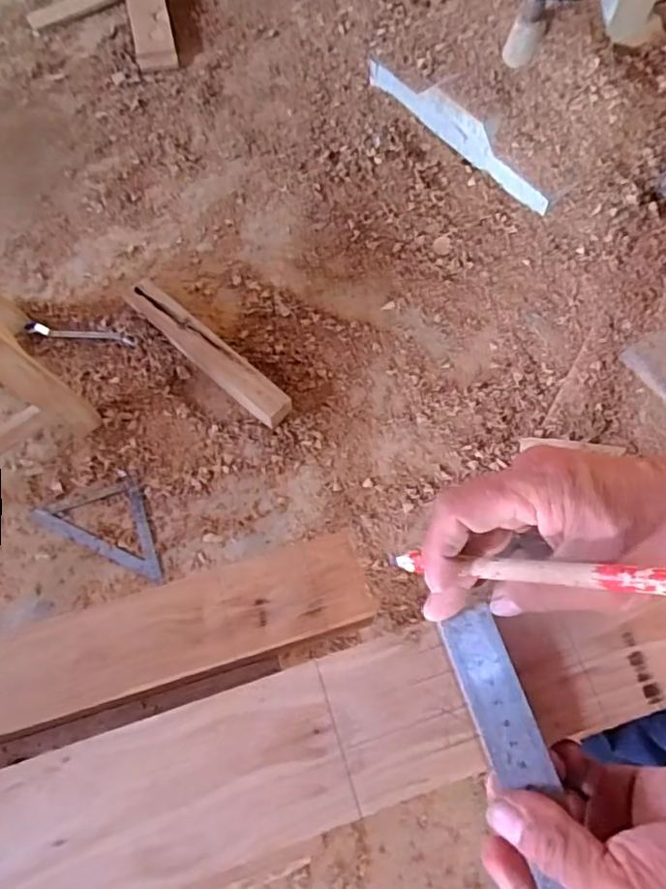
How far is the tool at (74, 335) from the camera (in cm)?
121.9
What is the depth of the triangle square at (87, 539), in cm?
109.6
